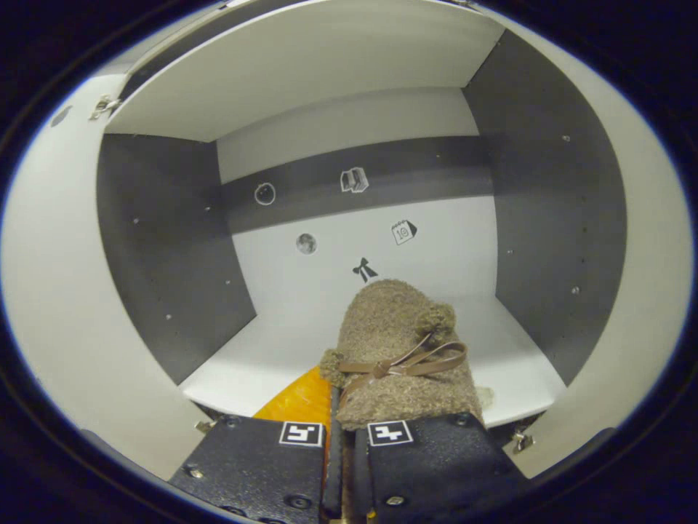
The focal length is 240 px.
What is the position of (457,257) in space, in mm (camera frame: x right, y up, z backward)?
(198, 11, -389)

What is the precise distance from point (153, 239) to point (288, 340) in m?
0.291

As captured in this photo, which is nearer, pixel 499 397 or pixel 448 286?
pixel 499 397

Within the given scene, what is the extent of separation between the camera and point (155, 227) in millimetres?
247

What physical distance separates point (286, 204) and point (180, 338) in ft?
1.053

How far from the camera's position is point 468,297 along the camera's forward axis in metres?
0.408

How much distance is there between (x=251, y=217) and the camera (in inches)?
16.81

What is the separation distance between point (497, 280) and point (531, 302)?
0.140 m

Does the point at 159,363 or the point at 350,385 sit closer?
the point at 350,385

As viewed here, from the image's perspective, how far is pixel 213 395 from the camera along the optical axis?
0.758 feet

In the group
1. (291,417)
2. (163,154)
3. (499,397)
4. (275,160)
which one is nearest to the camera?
(291,417)

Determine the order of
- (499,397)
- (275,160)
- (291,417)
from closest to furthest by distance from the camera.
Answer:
(291,417), (499,397), (275,160)

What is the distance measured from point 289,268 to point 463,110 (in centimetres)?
48.6

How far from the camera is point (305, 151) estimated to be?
14.77 inches

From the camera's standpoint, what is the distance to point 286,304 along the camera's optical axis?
477mm

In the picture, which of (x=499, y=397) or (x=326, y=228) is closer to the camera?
(x=499, y=397)

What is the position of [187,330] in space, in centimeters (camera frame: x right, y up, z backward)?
(-25.3, -12.0, -28.6)

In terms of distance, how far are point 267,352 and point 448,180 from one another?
0.450m

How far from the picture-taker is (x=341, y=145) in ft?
1.192

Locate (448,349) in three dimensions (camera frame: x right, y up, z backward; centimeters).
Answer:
(5.1, -5.0, -10.3)

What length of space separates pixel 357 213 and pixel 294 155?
17.2cm

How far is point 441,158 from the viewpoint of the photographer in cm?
34.0

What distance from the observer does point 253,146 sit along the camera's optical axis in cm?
38.1
